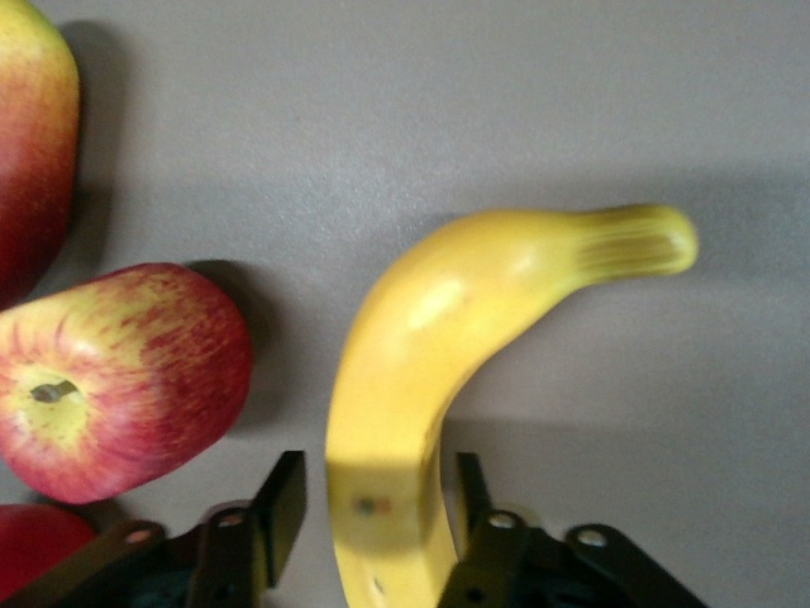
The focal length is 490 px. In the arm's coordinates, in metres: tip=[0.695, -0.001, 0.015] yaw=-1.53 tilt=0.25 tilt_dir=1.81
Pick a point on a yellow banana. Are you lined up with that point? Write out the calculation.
Yellow banana: pixel (432, 343)
Where the gripper would land: (378, 495)
Gap right in the image ~ 0.024 m
Gap up in the image ~ 0.058 m
Image right, in the arm's axes = (cos(yaw), sin(yaw)) = (cos(-1.53), sin(-1.53)) = (0.041, -0.999)
Image up, in the arm's axes = (-sin(yaw), cos(yaw)) = (0.999, 0.041)
Move = gap right * image right + gap up * image up = 0.024 * (0.041, -0.999) + 0.058 * (0.999, 0.041) = (0.059, -0.022) m
Target = tip + move = (0.695, -0.001) + (0.059, -0.022) = (0.754, -0.023) m
Distance to move = sqrt(0.059**2 + (-0.022)**2) = 0.063 m
Lined up (within 0.02 m)? 0.063 >= 0.02, so no
